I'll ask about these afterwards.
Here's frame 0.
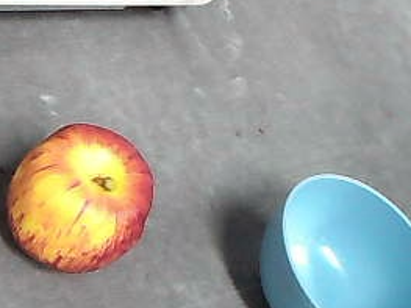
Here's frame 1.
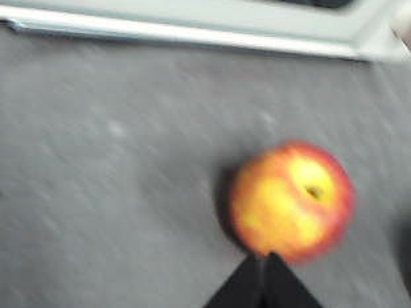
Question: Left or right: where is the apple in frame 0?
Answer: left

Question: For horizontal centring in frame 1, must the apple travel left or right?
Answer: left

